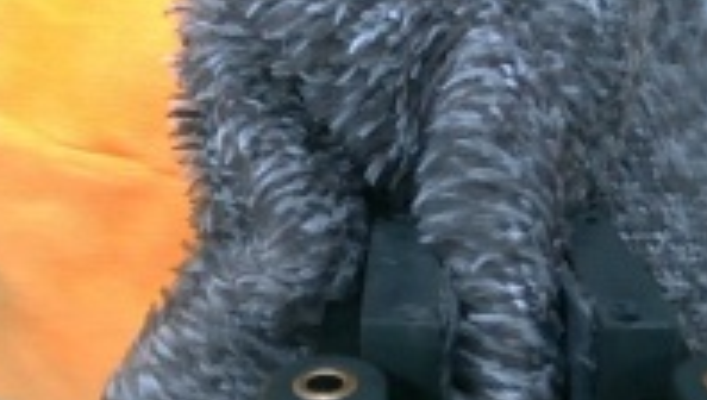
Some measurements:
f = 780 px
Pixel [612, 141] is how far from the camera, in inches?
around 4.0 in
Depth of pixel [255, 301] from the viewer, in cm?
around 9.1 cm
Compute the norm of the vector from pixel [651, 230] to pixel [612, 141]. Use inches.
around 0.7 in
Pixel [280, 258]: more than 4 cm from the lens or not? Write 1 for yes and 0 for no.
1
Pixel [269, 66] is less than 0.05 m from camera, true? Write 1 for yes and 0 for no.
0
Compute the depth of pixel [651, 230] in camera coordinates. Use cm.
around 10.9 cm
